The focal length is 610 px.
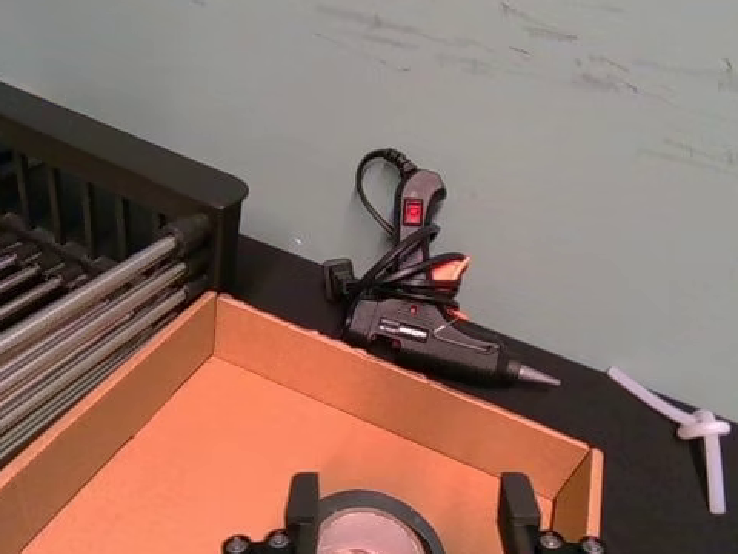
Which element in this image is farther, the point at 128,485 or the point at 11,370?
the point at 128,485

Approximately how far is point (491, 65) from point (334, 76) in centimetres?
9.0

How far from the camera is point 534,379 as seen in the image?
1.105ft

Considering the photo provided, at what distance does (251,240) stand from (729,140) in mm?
294

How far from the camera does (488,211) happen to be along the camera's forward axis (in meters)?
0.352

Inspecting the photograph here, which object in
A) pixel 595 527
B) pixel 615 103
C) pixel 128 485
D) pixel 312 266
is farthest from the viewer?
pixel 312 266

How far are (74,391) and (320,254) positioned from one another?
20.0cm

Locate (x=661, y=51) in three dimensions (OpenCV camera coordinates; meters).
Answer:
(0.137, -0.105, 0.283)

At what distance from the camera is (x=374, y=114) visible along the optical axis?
1.153 feet

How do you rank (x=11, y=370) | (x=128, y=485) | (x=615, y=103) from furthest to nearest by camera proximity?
1. (x=615, y=103)
2. (x=128, y=485)
3. (x=11, y=370)

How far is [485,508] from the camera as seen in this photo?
27.2cm

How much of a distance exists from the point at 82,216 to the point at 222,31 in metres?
0.135

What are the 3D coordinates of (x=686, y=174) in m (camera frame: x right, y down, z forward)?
(0.161, -0.052, 0.303)

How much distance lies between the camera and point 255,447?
0.909 ft

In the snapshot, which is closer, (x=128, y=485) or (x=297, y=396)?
(x=128, y=485)

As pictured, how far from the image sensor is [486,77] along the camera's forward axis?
0.319 metres

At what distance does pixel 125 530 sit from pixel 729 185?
0.317m

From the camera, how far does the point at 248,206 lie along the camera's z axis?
420 millimetres

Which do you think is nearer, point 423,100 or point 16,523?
point 16,523

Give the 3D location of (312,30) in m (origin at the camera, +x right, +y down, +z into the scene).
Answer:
(-0.031, -0.136, 0.344)

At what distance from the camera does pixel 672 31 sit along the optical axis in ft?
0.914

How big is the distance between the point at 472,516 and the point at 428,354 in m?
0.095

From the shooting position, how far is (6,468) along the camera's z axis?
0.664 feet
